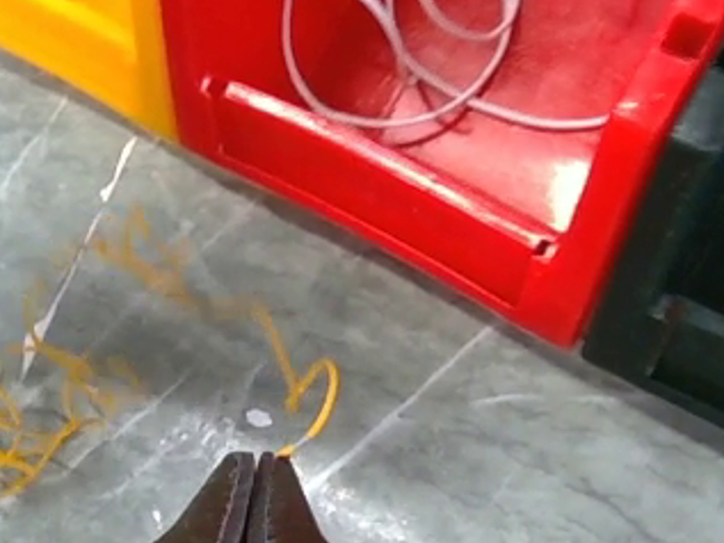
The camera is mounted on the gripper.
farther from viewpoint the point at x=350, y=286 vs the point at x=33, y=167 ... the point at x=33, y=167
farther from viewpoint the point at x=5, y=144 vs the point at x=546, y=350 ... the point at x=5, y=144
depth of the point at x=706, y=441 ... 224 mm
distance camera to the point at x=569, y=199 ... 240 mm
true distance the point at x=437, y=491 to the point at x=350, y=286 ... 63 mm
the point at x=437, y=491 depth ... 243 mm
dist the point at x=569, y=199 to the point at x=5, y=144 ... 193 mm
